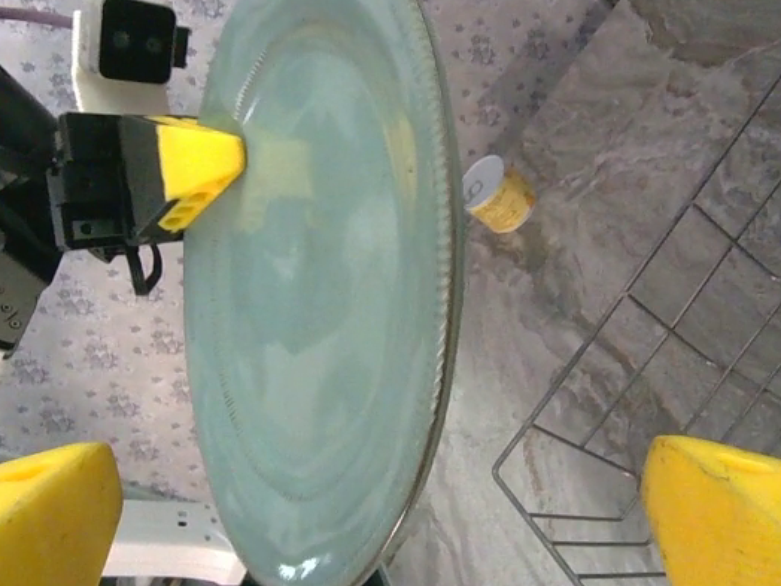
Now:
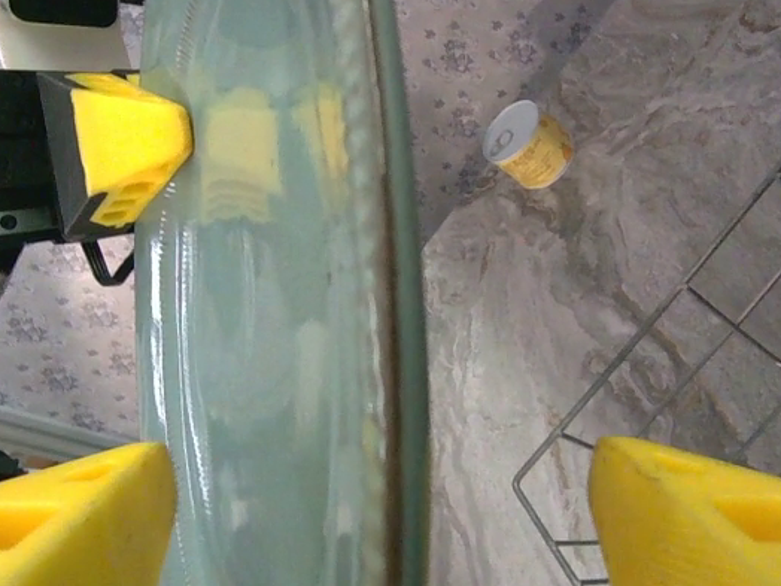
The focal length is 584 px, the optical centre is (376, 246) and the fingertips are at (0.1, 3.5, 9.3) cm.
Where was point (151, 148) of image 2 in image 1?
[216, 165]
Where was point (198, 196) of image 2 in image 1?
[244, 204]
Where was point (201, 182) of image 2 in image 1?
[247, 194]
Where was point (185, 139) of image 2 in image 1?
[240, 160]
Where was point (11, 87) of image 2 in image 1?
[96, 126]
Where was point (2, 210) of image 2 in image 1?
[81, 220]
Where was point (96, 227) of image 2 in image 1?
[158, 231]
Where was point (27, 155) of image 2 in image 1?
[104, 177]
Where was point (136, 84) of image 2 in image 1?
[194, 123]
